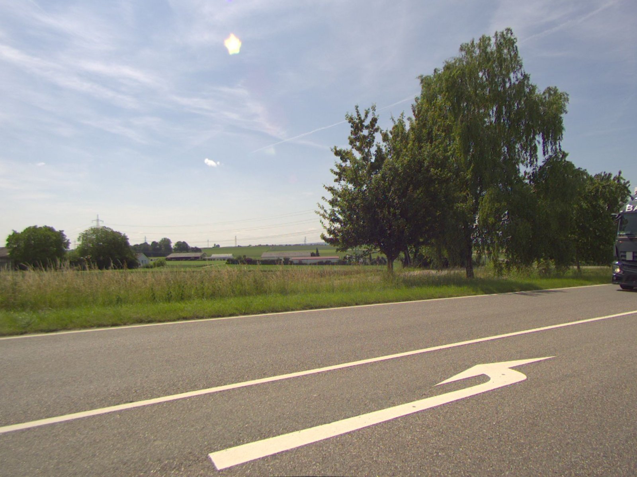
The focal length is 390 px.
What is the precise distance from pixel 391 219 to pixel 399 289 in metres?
4.87

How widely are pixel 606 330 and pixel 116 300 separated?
10.0 m

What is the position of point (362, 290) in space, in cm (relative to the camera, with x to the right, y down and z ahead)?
(126, 145, 1130)

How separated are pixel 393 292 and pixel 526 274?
10.6 m

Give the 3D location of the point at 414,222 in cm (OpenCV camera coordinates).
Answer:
(431, -71, 1770)

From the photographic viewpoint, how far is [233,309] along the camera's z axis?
28.0 ft

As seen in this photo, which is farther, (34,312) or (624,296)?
(624,296)

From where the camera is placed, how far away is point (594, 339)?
6.33 metres

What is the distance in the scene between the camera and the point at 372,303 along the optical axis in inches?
392

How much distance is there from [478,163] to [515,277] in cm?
843

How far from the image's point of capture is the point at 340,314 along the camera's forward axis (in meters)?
8.44

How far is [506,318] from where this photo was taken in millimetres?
8118

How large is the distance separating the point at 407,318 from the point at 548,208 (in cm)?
1764

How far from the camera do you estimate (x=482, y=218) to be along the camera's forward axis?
21.6m

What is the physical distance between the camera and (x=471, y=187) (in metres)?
23.3

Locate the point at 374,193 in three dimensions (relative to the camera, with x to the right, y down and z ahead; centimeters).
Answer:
(237, -183, 1651)

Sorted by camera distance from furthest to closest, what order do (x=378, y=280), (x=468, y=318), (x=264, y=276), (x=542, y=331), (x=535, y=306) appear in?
(x=378, y=280) → (x=264, y=276) → (x=535, y=306) → (x=468, y=318) → (x=542, y=331)

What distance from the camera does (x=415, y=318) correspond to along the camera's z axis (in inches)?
311

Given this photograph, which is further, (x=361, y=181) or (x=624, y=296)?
(x=361, y=181)

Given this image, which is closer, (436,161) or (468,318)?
(468,318)

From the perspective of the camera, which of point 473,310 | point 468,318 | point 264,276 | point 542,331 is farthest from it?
point 264,276

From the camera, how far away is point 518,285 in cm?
1447

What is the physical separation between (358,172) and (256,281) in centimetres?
787
